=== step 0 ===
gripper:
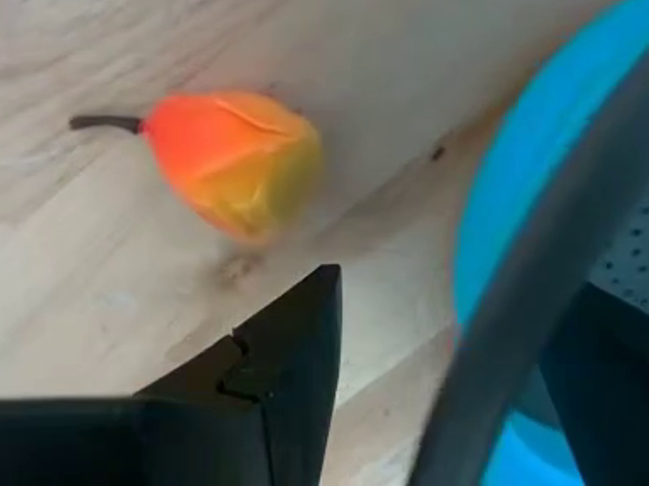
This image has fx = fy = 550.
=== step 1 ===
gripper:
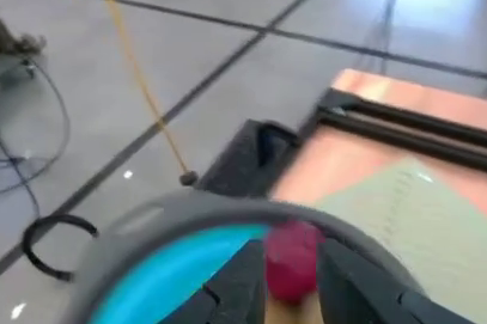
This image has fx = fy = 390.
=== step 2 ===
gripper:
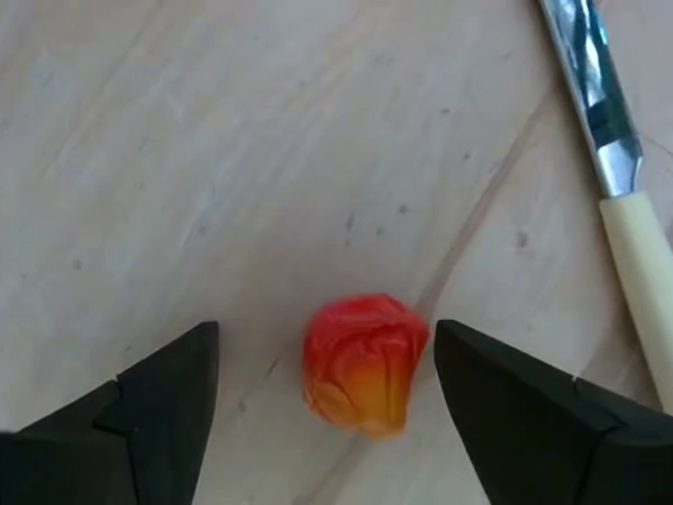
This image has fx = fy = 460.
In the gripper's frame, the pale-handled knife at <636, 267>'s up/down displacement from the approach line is 0.6 inches up.
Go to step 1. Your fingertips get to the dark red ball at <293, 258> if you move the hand 0.5 inches to the right, 2.1 inches down and 3.4 inches forward.
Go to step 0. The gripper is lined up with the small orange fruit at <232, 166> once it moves 1.5 inches to the left and 0.9 inches up.
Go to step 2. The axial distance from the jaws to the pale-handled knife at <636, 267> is 0.3 inches.
